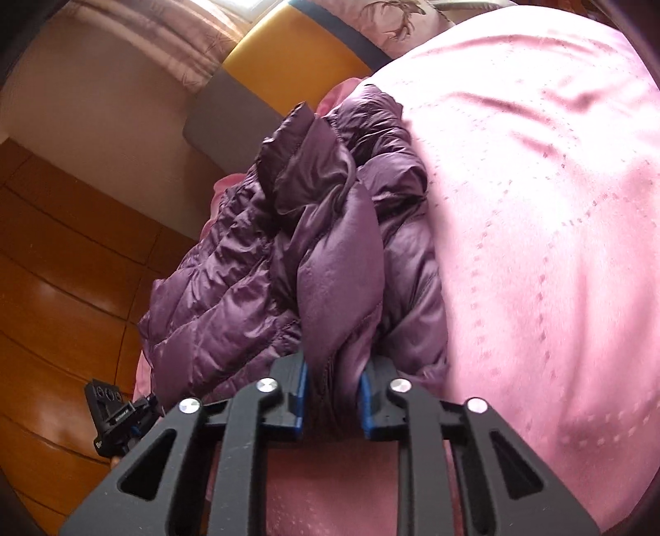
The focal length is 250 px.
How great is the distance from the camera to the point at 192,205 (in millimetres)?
1521

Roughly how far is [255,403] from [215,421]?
0.051 feet

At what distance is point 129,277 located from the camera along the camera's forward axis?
4.011ft

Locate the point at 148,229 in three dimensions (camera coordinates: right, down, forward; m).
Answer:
(-1.307, -0.362, 1.475)

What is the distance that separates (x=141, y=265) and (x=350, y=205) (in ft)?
5.705

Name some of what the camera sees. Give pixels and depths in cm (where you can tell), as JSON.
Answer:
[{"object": "bedspread", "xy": [536, 248], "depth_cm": 9.4}, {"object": "wooden floor", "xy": [62, 268]}]

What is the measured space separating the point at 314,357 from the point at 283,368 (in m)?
0.013

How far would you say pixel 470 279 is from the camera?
0.117 metres

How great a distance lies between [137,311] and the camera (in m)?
1.180

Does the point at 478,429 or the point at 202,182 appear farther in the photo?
the point at 202,182

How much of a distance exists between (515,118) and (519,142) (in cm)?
3.0

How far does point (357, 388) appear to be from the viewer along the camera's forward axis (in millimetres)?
90

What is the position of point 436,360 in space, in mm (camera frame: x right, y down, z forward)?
(48, 36, 103)

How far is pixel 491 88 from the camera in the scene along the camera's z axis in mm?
141

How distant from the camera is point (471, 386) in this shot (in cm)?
9.6

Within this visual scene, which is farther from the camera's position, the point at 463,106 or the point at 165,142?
the point at 165,142

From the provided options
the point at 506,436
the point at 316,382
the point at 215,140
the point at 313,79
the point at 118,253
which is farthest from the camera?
the point at 118,253

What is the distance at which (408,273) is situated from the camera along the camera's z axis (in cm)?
11.7
